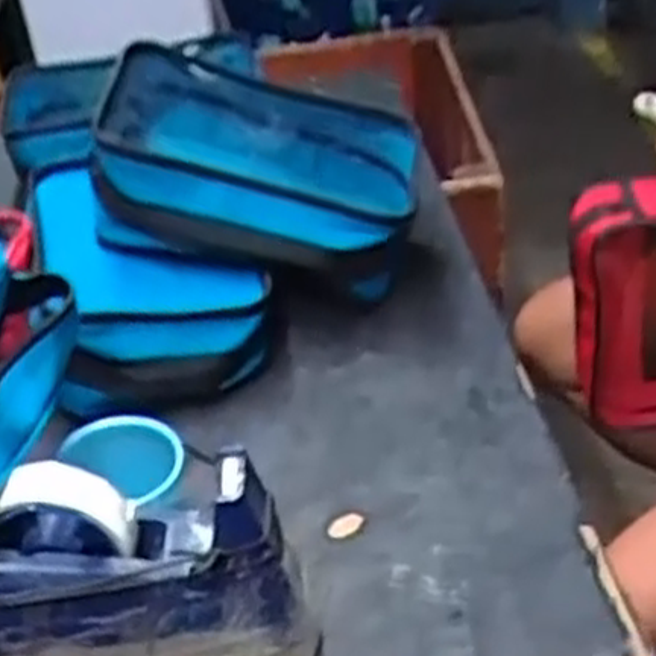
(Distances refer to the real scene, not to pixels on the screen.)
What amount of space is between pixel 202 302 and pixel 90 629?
14.52 inches

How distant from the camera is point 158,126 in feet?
2.948

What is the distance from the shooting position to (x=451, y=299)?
2.723 ft

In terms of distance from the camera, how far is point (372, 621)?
59.6 centimetres

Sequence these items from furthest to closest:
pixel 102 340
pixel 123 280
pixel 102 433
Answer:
pixel 123 280 > pixel 102 340 > pixel 102 433

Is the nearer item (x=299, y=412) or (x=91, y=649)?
(x=91, y=649)

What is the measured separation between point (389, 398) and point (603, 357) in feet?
1.321

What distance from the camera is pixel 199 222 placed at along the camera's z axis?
2.702 ft

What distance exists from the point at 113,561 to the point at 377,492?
20.8cm

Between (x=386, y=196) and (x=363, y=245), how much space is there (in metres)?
0.191

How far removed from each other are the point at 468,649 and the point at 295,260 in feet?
1.152

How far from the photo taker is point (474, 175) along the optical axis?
55.27 inches

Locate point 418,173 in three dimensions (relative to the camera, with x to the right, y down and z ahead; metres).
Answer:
(0.076, -0.128, 0.965)

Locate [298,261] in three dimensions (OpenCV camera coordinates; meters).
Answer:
(-0.022, -0.047, 0.830)

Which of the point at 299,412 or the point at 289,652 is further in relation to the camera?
the point at 299,412

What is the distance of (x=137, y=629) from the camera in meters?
0.542

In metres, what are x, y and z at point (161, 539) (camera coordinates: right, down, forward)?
(-0.088, 0.111, 0.575)

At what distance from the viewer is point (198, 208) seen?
815 millimetres

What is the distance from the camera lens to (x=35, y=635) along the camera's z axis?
0.535 m

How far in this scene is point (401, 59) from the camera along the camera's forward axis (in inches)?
70.48

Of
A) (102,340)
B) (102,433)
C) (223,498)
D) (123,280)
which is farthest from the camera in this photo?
(123,280)

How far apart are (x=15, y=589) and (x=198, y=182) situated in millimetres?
361

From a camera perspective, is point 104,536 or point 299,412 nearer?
point 104,536
